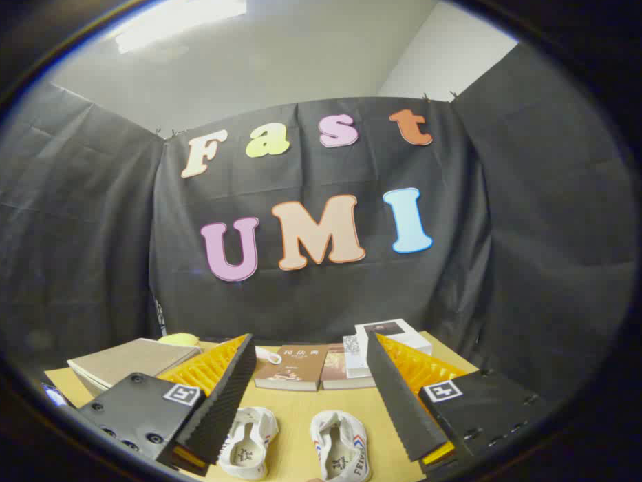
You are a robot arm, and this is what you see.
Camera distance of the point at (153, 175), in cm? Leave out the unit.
100.1

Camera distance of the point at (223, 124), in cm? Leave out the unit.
109.1

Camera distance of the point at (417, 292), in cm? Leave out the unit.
87.2

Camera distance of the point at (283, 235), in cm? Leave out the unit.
96.6

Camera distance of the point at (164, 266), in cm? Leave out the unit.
96.6

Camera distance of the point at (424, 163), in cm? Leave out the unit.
93.6

